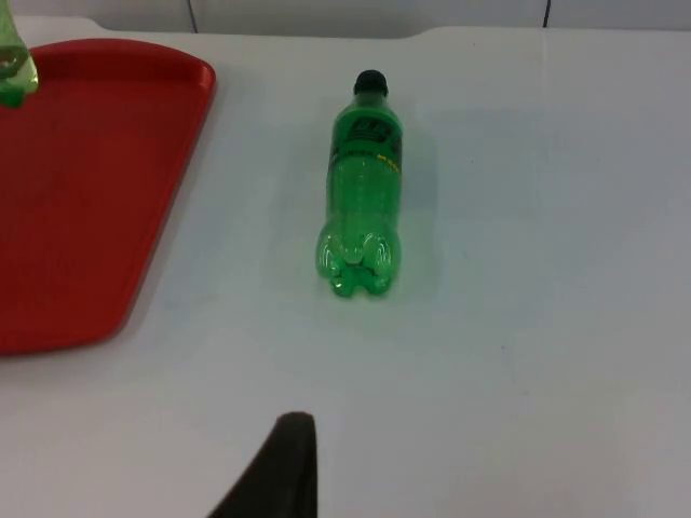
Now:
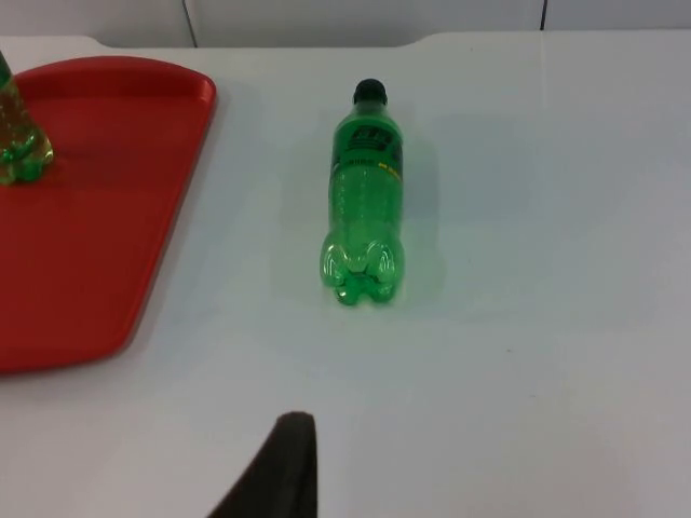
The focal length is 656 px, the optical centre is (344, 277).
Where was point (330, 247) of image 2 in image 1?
[327, 238]
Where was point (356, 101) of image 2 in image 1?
[357, 92]
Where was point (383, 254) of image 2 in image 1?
[380, 246]
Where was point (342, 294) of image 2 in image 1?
[338, 285]
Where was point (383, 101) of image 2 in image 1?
[384, 93]
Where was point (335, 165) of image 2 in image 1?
[333, 155]
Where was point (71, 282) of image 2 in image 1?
[64, 265]
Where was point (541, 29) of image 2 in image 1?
[544, 27]
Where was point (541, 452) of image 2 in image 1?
[532, 449]
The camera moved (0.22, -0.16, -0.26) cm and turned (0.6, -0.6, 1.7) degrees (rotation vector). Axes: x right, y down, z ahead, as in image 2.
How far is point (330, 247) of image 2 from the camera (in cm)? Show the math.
Same point in image 1: (327, 238)
Lens distortion: small
Without the rotation = (327, 238) rotated by (-0.6, 0.6, -1.7) degrees = (333, 245)
Disparity in x = 333 − 330 = 3 px, too small to triangulate
Depth by eye ≈ 46.8 cm
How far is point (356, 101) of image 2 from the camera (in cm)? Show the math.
Same point in image 1: (357, 92)
Lens distortion: small
Without the rotation = (357, 92) rotated by (-0.6, 0.6, -1.7) degrees = (358, 99)
Disparity in x = 358 − 356 = 2 px, too small to triangulate
Depth by eye ≈ 59.2 cm
